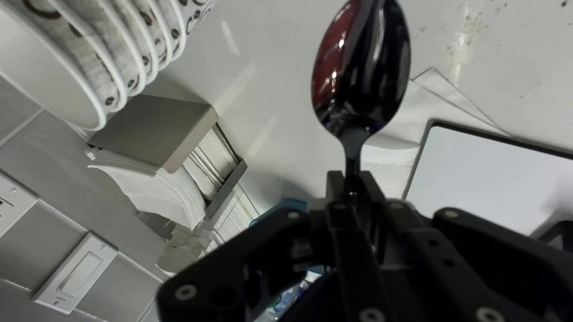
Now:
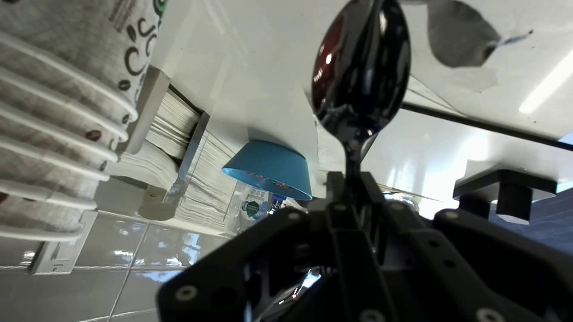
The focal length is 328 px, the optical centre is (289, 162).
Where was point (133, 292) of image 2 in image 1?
out of view
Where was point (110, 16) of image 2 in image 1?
out of view
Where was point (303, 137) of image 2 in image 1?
hidden
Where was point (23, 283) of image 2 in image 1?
[22, 308]
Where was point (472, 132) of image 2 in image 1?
[517, 157]
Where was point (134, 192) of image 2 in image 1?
[157, 241]
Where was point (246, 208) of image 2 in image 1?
hidden
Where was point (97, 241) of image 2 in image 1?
[106, 286]
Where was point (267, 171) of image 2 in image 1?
hidden
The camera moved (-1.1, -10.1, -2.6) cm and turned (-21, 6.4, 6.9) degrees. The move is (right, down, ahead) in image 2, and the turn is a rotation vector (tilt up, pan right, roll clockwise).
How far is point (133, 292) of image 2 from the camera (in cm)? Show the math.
Match in image 1: out of view, so can't triangulate
Estimated depth ≈ 72.9 cm
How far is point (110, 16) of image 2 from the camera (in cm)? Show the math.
Match in image 1: out of view, so can't triangulate
Estimated depth ≈ 14.4 cm
